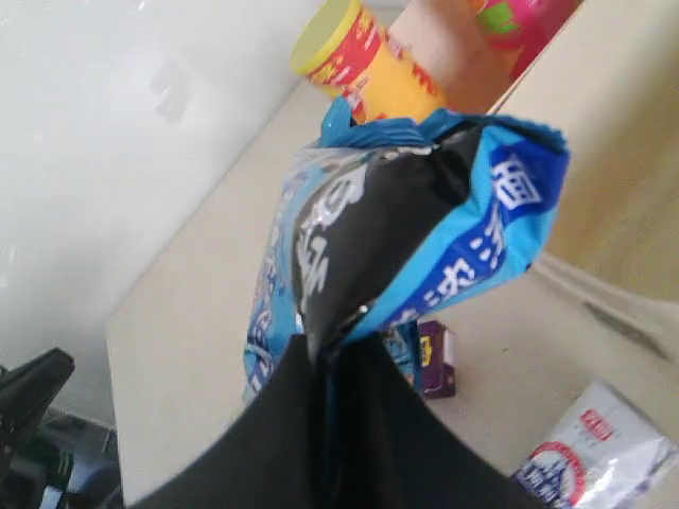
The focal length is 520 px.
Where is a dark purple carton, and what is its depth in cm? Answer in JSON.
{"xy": [437, 339], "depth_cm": 40.5}
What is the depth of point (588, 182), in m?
0.359
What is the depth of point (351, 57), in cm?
36.2
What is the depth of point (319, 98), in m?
0.847
